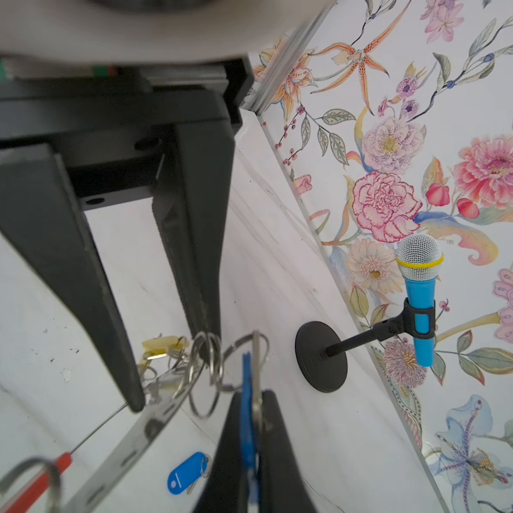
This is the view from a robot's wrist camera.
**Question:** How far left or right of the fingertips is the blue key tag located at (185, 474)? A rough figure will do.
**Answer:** left 7 centimetres

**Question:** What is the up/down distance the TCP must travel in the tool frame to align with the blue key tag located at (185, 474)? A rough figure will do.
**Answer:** down 28 centimetres

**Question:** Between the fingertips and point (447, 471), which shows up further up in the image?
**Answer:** the fingertips

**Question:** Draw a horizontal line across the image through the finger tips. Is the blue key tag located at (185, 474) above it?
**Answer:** no

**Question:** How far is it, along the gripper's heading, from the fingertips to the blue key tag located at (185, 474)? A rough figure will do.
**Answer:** about 12 centimetres

